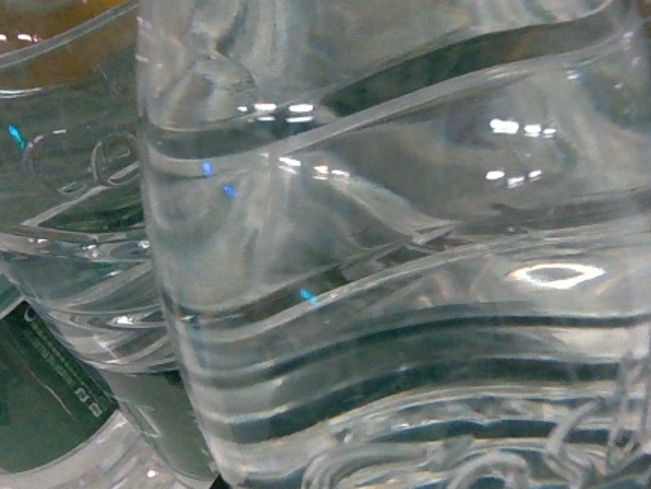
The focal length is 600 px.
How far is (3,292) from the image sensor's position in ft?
0.440

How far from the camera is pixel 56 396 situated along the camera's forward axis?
0.158 metres

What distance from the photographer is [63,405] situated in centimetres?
16.1

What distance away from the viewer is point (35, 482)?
17.5cm

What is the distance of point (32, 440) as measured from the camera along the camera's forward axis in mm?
161

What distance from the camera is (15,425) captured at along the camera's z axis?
6.08 inches

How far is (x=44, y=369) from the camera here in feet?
0.496

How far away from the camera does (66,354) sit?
0.507 ft
